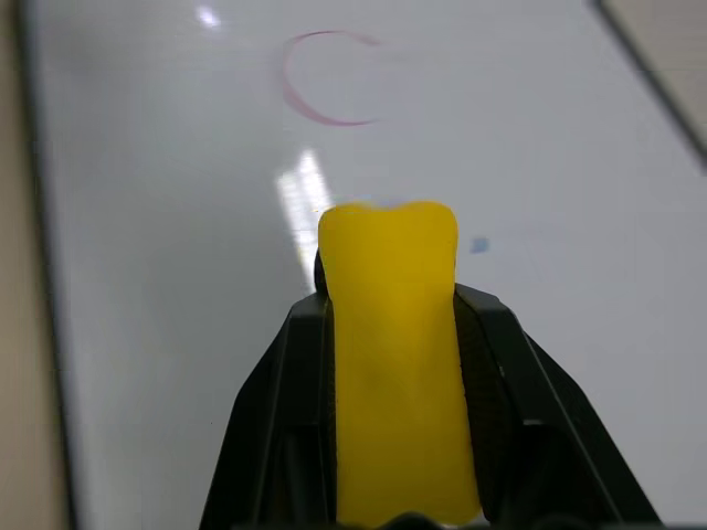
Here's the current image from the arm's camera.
Query: Is point x=248, y=422 further away from the camera than point x=334, y=284?
1. Yes 2. No
Result: 2. No
Query: Is point x=556, y=426 further away from the camera than point x=400, y=274?
1. No 2. Yes
Result: 1. No
Query: is point x=455, y=506 further away than 40 millimeters from cam
1. Yes 2. No
Result: 1. Yes
Query: I'd like the distance from the camera to point x=335, y=434.
1. 72 millimeters 2. 113 millimeters 3. 47 millimeters
Result: 1. 72 millimeters
